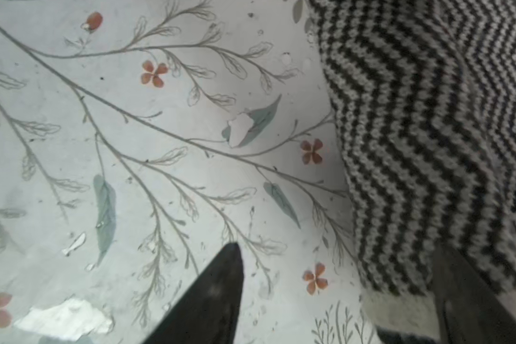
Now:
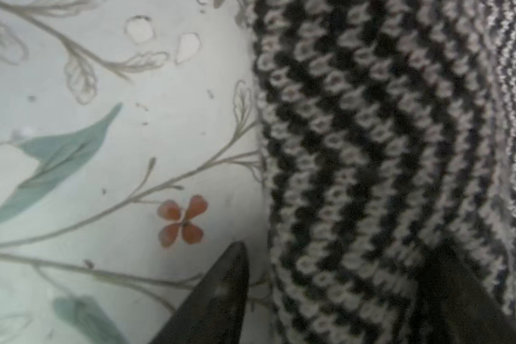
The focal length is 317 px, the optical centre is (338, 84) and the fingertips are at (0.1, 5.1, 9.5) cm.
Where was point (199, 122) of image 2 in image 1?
[315, 102]
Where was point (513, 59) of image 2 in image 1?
[506, 48]
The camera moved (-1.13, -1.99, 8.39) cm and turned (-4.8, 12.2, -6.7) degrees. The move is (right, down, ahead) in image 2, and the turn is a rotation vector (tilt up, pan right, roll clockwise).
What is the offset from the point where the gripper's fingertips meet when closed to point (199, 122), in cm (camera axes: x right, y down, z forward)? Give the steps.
Match in image 1: (315, 102)
Lens distortion: small
With the camera's turn undone = (315, 102) rotated by (4.8, -12.2, 6.7) degrees = (245, 69)
Shift in y = 69 − 122 = -53 px
Pixels from centre = 69 − 84 = -15 px
Depth = (focal length × move down − pixels from centre × move ahead) ÷ shift = (317 × (-1.99) − (-15) × 8.39) ÷ (-53) = (-630.83 − (-125.85)) ÷ (-53) = -504.98 ÷ (-53) = 9.5 cm
Right of the camera = (x − centre x) × depth ÷ focal length = (199 − 338) × 9.5 ÷ 317 = -4.2 cm
Down from the camera = (y − centre y) × depth ÷ focal length = (122 − 84) × 9.5 ÷ 317 = 1.1 cm
From the fingertips = (right, down, depth) − fingertips = (-4.2, 1.1, 9.5) − (0.1, 5.1, 9.5) = (-4.3, -4.0, 0.0) cm
Between the fingers? no
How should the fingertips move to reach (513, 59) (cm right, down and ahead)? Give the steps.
Match in image 1: (506, 48)
Lens distortion: small
With the camera's turn undone = (506, 48) rotated by (4.8, -12.2, 6.7) degrees = (433, 40)
Shift in x = 433 − 513 = -80 px
Pixels from centre = 433 − 338 = 95 px
Depth = (focal length × move right − pixels from centre × move ahead) ÷ shift = (317 × (-1.13) − 95 × 8.39) ÷ (-80) = (-358.21 − 797.05) ÷ (-80) = -1155.26 ÷ (-80) = 14.4 cm
Right of the camera = (x − centre x) × depth ÷ focal length = (513 − 338) × 14.4 ÷ 317 = 7.9 cm
Down from the camera = (y − centre y) × depth ÷ focal length = (59 − 84) × 14.4 ÷ 317 = -1.1 cm
From the fingertips = (right, down, depth) − fingertips = (7.9, -1.1, 14.4) − (0.1, 5.1, 9.5) = (7.8, -6.2, 4.9) cm
Between the fingers? no
